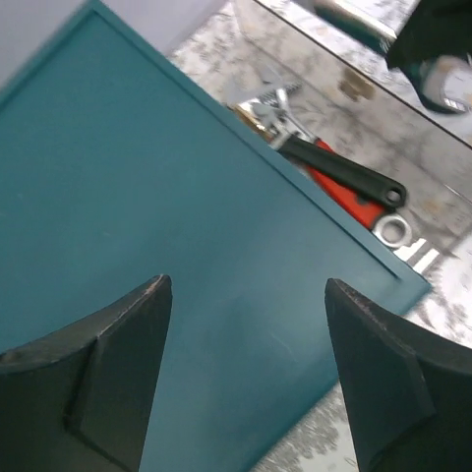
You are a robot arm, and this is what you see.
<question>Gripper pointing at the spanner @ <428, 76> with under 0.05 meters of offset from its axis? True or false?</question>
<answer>False.</answer>
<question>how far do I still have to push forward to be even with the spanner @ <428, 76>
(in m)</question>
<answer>0.141 meters.</answer>
